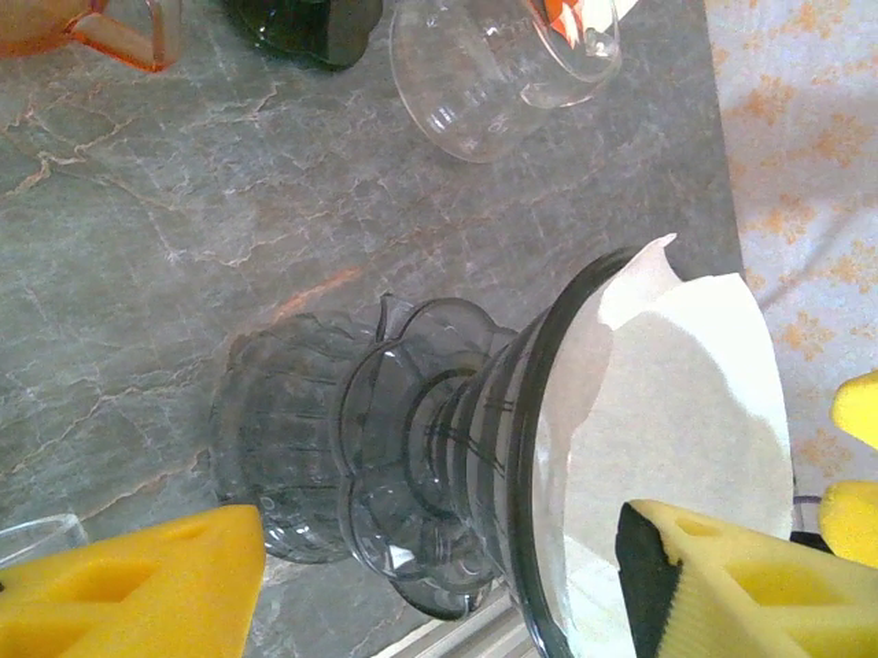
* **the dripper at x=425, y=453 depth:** 16.7 centimetres
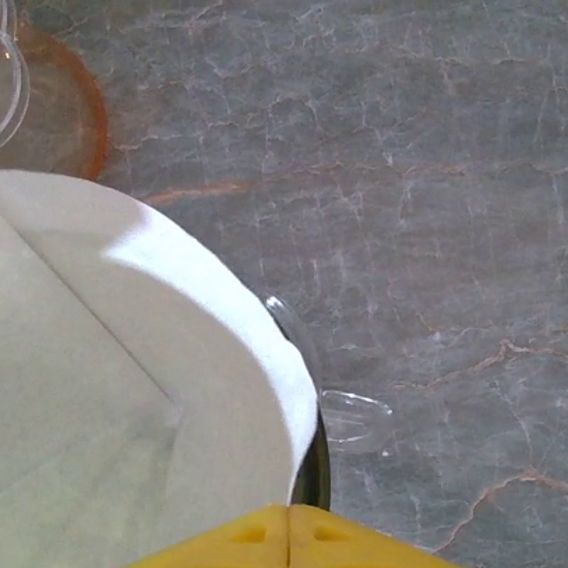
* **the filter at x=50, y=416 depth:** 12.7 centimetres
